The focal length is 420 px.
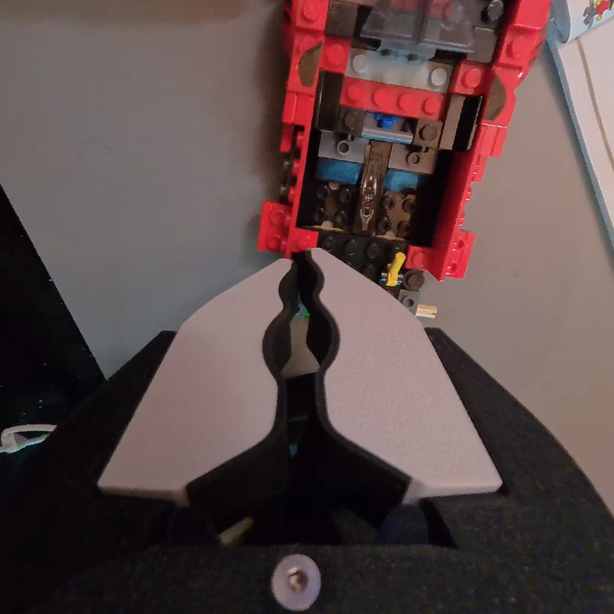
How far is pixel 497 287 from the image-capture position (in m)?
0.166

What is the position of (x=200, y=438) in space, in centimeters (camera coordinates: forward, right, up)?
(7.2, -1.8, -2.2)

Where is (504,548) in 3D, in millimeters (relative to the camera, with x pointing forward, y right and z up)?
(58, 27, -32)

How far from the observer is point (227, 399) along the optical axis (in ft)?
0.259

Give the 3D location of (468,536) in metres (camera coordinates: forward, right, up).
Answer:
(0.059, 0.022, -0.032)

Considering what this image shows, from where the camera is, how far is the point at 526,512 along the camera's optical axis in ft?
0.202

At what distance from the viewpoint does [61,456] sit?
0.069 meters

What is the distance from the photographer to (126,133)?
143 millimetres

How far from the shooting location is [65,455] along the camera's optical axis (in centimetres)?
6.9

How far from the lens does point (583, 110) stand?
0.142m

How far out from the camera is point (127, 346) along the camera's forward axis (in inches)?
6.74

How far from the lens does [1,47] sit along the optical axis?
13.2cm
